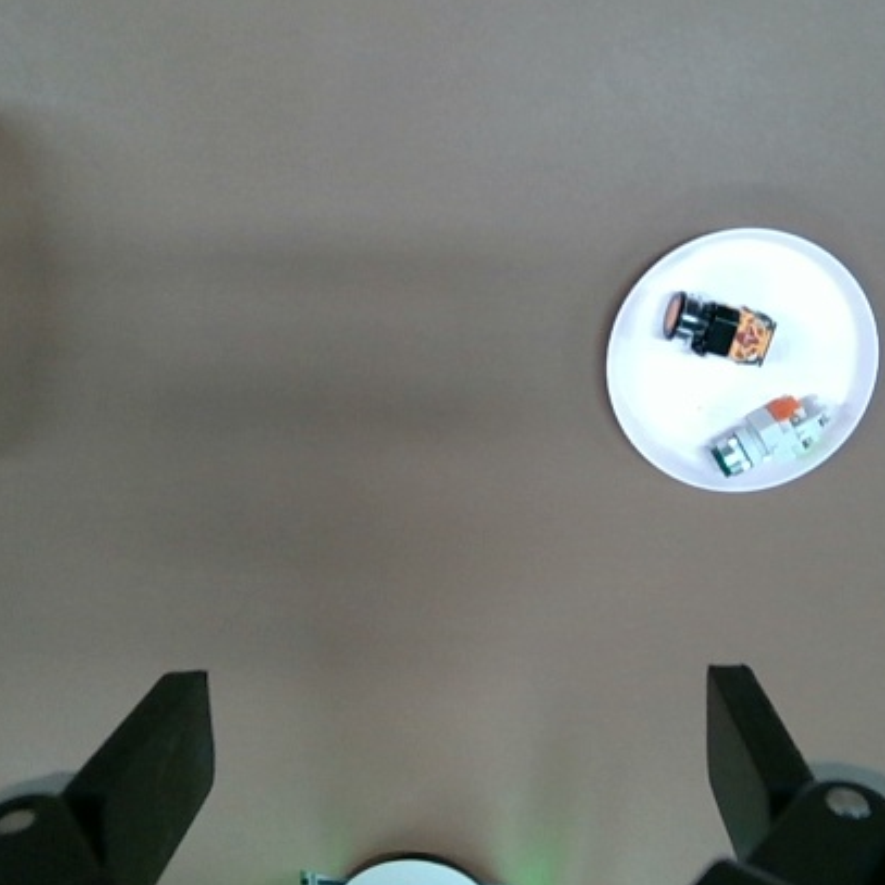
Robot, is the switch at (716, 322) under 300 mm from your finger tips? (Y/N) N
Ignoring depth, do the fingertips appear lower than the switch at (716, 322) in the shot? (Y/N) Y
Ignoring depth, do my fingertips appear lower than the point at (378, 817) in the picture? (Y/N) N
